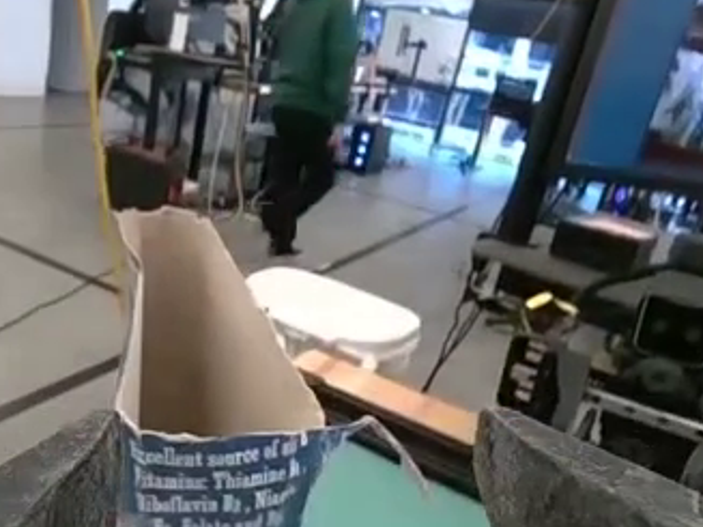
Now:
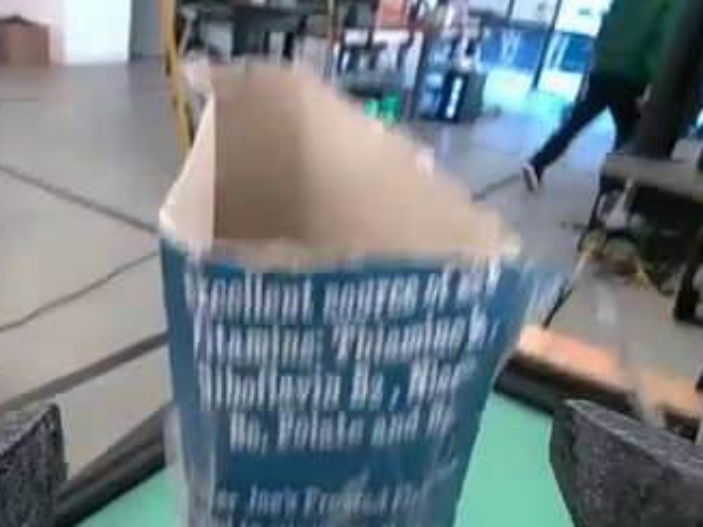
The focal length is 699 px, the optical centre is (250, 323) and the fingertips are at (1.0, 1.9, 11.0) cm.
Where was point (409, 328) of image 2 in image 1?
[255, 474]
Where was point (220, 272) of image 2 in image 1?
[150, 448]
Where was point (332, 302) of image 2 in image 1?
[212, 461]
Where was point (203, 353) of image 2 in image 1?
[140, 487]
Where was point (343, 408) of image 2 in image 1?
[218, 516]
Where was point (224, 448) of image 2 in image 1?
out of view
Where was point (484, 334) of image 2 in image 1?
[298, 473]
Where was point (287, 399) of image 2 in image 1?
[187, 512]
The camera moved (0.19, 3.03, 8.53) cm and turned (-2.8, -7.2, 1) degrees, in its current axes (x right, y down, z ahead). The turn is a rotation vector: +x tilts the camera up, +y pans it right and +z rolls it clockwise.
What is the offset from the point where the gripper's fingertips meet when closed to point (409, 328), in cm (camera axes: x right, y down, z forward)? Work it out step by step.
Match in image 1: (255, 474)
Lens distortion: small
Without the rotation = (255, 474) rotated by (2.8, 7.2, -1) degrees = (345, 439)
Disparity in y = 439 − 328 = 111 px
Pixels from centre = 439 − 323 = 116 px
Depth = (focal length × move down − pixels from centre × move ahead) ÷ disparity = (699 × 3.03 − 116 × 8.53) ÷ 111 = (2117.97 − 989.48) ÷ 111 = 1128.49 ÷ 111 = 10.2 cm
Right of the camera = (x − centre x) × depth ÷ focal length = (409 − 250) × 10.2 ÷ 699 = 2.3 cm
Down from the camera = (y − centre y) × depth ÷ focal length = (328 − 323) × 10.2 ÷ 699 = 0.1 cm
Offset = (right, down, depth) − fingertips = (2.3, 0.1, 10.2) − (1.0, 1.9, 11.0) = (1.3, -1.8, -0.8) cm
Between the fingers? no
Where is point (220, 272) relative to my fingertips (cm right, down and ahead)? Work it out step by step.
Match in image 1: (150, 448)
Lens distortion: small
Without the rotation = (150, 448) rotated by (2.8, 7.2, -1) degrees = (241, 413)
Disparity in y = 413 − 272 = 141 px
Pixels from centre = 413 − 323 = 90 px
Depth = (focal length × move down − pixels from centre × move ahead) ÷ disparity = (699 × 3.03 − 90 × 8.53) ÷ 141 = (2117.97 − 767.7) ÷ 141 = 1350.27 ÷ 141 = 9.6 cm
Right of the camera = (x − centre x) × depth ÷ focal length = (220 − 250) × 9.6 ÷ 699 = -0.4 cm
Down from the camera = (y − centre y) × depth ÷ focal length = (272 − 323) × 9.6 ÷ 699 = -0.7 cm
Offset = (right, down, depth) − fingertips = (-0.4, -0.7, 9.6) − (1.0, 1.9, 11.0) = (-1.4, -2.6, -1.4) cm
Between the fingers? no
